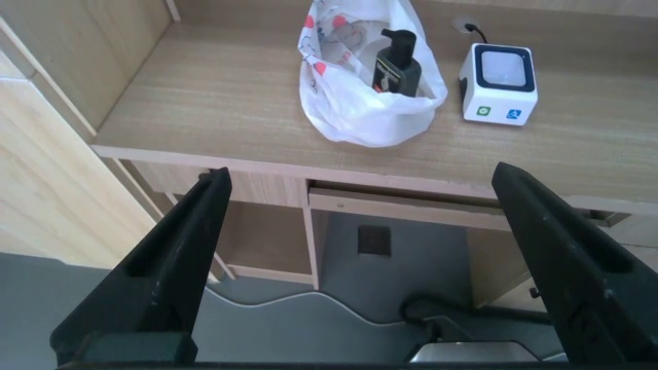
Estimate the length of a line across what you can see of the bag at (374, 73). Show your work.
Physical span ≈ 20.7 cm
Edges: (300, 73), (439, 73)
Span in the image = 439 − 300 = 139 px
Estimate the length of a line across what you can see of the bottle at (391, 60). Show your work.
Physical span ≈ 5.6 cm
Edges: (377, 59), (418, 64)
Span in the image = √((418 − 377)² + (64 − 59)²) = 41 px
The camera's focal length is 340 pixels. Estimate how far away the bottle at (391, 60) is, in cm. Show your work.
Depth = focal length × physical span ÷ span in the image = 340 × 5.6 ÷ 41 = 46.4 cm
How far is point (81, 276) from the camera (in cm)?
112.4
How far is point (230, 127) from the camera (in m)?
0.513
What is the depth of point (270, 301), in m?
1.067
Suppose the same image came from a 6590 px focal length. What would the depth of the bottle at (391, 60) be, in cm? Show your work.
Depth = focal length × physical span ÷ span in the image = 6590 × 5.6 ÷ 41 = 900.1 cm
